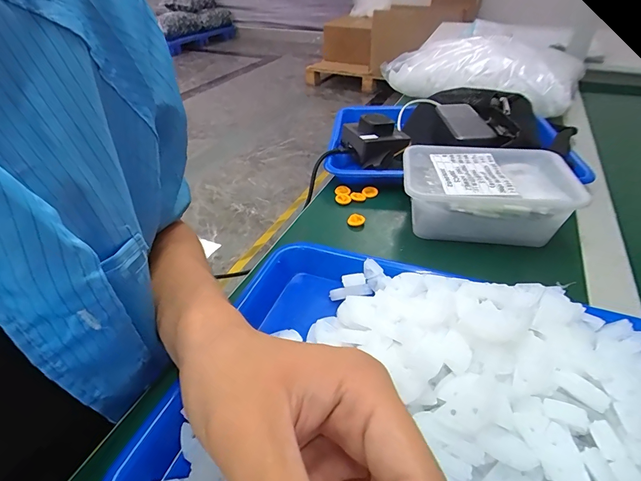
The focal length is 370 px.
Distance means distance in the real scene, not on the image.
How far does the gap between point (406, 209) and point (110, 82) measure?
33.3cm

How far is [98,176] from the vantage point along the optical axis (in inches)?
7.30

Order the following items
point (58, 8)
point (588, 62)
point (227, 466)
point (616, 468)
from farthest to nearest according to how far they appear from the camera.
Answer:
point (588, 62) → point (616, 468) → point (58, 8) → point (227, 466)

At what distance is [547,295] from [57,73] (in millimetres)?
313

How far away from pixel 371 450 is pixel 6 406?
297 mm

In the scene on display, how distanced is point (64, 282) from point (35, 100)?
0.081 m

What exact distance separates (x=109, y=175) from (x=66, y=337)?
0.083 meters

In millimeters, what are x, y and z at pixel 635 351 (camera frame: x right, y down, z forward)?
(206, 73, 240)

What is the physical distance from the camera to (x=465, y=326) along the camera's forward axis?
0.236 m

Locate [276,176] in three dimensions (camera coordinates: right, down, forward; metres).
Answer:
(-0.230, -0.337, 1.927)

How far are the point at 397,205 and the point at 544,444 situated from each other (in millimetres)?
305

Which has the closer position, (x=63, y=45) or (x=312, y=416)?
(x=312, y=416)

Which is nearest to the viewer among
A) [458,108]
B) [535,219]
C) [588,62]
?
[535,219]

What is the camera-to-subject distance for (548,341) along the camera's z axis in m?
0.216

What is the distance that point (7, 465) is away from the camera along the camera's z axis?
260mm

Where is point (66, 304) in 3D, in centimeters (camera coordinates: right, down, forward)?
(-10.8, 2.7, 15.6)

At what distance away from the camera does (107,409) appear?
0.777 feet

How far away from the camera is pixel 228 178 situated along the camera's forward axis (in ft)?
6.034

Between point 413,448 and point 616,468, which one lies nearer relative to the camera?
point 413,448

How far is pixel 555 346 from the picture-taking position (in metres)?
0.215

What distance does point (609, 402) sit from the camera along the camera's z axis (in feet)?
0.659

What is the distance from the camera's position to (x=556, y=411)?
0.648 ft

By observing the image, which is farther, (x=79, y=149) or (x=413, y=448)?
(x=79, y=149)
